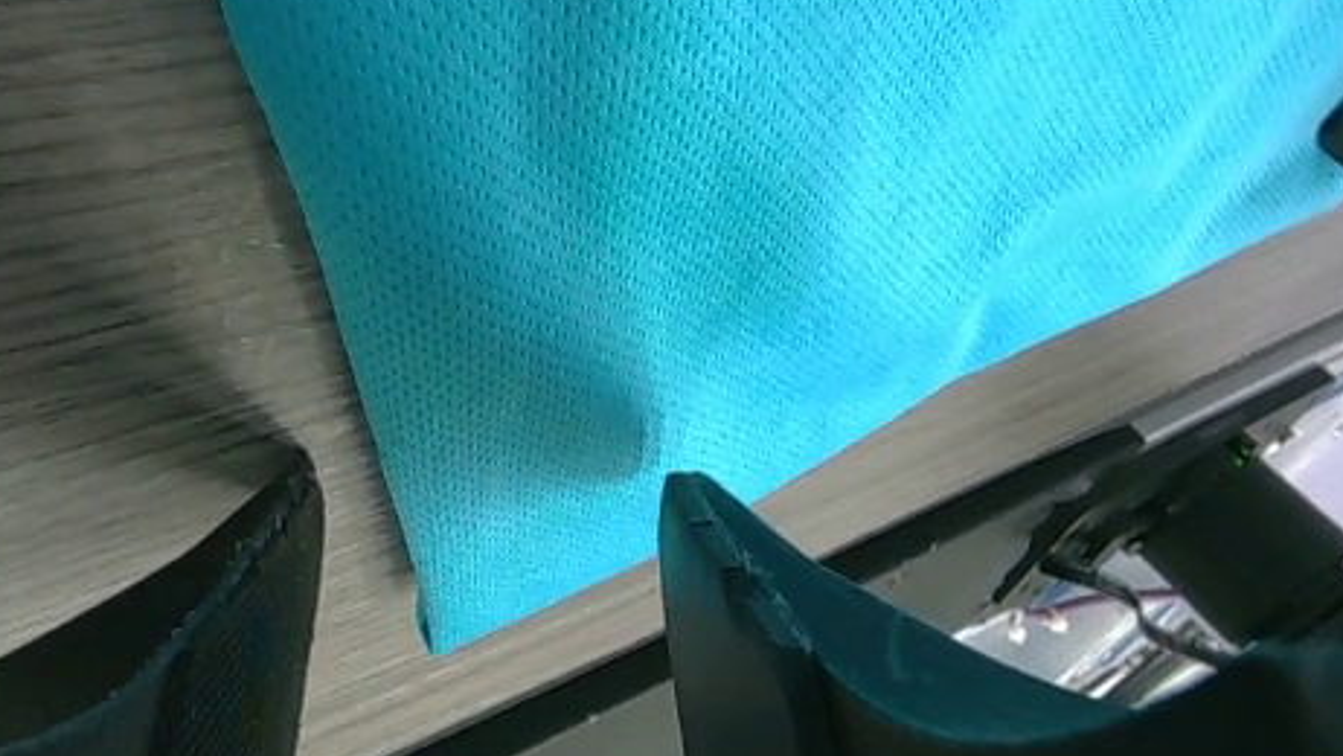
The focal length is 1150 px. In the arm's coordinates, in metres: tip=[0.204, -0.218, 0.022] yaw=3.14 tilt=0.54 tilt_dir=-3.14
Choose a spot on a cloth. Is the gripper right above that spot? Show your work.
Cloth: at (757, 24)
Going straight down, the gripper lands at: (469, 435)
Error right in the picture ≈ 0.036 m
Error up in the picture ≈ 0.053 m
Picture right, in the arm's axes = (cos(yaw), sin(yaw)) = (cos(3.14), sin(3.14)) = (-1.000, 0.002)
Picture up, in the arm's axes = (-sin(yaw), cos(yaw)) = (-0.002, -1.000)
Move = error right * picture right + error up * picture up = 0.036 * (-1.000, 0.002) + 0.053 * (-0.002, -1.000) = (-0.036, -0.053) m
Goal = tip + move = (0.204, -0.218) + (-0.036, -0.053) = (0.168, -0.271) m
Length of the move = sqrt((-0.036)^2 + (-0.053)^2) = 0.064 m
Lined up (within 0.02 m)? 0.064 >= 0.02, so no
